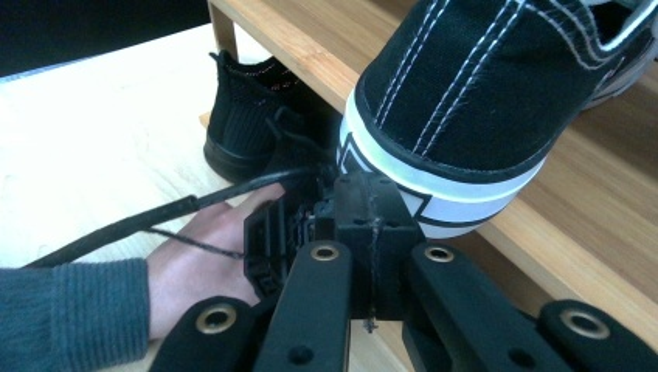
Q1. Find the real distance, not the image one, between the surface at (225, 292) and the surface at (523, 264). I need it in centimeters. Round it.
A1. 17 centimeters

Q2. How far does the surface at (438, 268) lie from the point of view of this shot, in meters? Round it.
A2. 0.07 meters

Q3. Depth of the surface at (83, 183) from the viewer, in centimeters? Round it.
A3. 34 centimeters

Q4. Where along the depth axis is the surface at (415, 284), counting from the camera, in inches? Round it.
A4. 3 inches

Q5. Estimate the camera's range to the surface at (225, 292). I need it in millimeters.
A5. 215 millimeters

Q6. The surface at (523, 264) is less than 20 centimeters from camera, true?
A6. Yep

